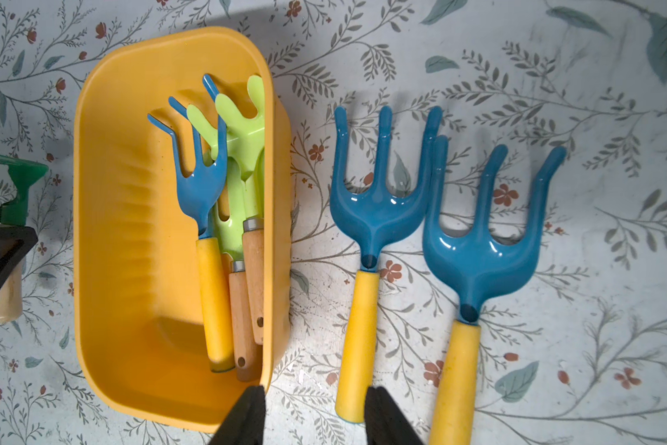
Input: Does the width of the yellow handle at pixel column 355, row 379 exceed 1 centimeter? (yes/no)
Output: yes
Input: i need the depth for the yellow handle at pixel column 355, row 379
Use centimeters. A rough figure will do.
Output: 20 centimeters
